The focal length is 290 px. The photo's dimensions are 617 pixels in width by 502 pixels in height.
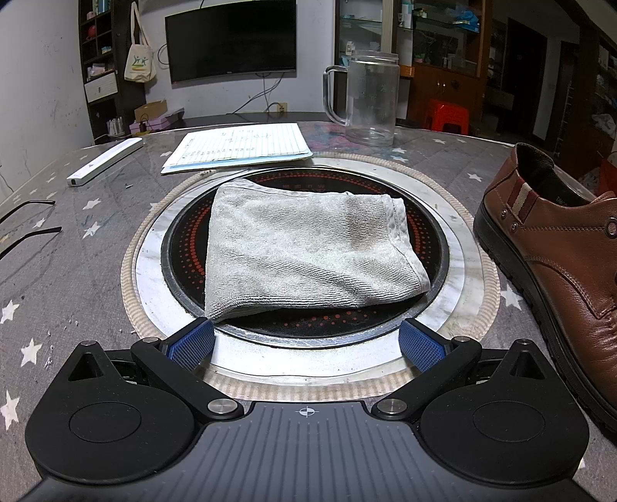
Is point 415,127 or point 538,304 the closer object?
point 538,304

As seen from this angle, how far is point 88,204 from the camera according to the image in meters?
0.259

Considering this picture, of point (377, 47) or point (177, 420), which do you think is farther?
point (377, 47)

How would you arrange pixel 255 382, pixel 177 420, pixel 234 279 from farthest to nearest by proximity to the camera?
pixel 234 279 > pixel 255 382 > pixel 177 420

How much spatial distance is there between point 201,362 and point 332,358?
6.6cm

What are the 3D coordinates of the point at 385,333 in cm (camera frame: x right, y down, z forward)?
(4.3, 4.3, 14.8)

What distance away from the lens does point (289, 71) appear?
1.875 meters

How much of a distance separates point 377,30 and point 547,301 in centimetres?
201.4

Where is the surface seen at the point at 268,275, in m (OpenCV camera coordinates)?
(-0.023, 0.013, 0.170)

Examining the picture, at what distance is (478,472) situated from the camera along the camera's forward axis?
0.034m

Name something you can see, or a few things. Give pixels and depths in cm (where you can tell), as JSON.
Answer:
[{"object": "white bar", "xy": [104, 162], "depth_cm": 33.6}, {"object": "round black cooktop", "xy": [432, 247], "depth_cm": 20.8}, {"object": "clear glass jug", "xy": [370, 102]}, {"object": "paper sheet", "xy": [239, 149], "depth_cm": 35.5}, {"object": "grey folded towel", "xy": [309, 251], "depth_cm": 19.0}]

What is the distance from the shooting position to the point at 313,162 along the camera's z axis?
329 mm

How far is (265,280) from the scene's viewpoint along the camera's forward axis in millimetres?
164

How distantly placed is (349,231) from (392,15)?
74.95 inches

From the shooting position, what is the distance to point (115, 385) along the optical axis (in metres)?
0.058

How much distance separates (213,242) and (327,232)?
3.15 inches

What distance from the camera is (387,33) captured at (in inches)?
54.25

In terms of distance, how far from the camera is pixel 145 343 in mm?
86
